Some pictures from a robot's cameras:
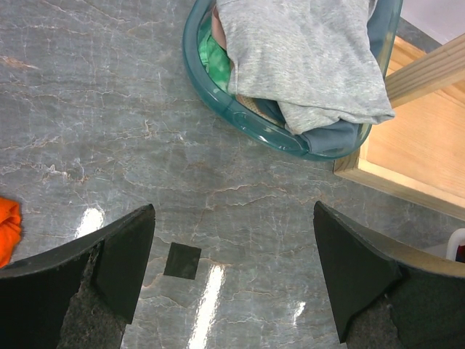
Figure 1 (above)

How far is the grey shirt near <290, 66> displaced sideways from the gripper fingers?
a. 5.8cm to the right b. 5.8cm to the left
a. 5.8cm to the right
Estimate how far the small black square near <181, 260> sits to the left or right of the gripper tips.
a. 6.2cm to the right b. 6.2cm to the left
b. 6.2cm to the left
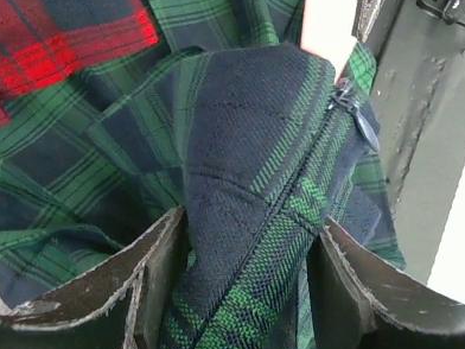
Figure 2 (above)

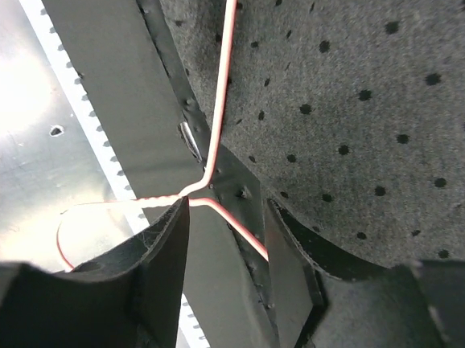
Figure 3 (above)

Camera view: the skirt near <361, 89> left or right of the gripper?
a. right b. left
a. right
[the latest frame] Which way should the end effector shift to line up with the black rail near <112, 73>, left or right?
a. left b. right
a. left
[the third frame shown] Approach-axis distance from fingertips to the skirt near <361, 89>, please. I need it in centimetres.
0.9cm
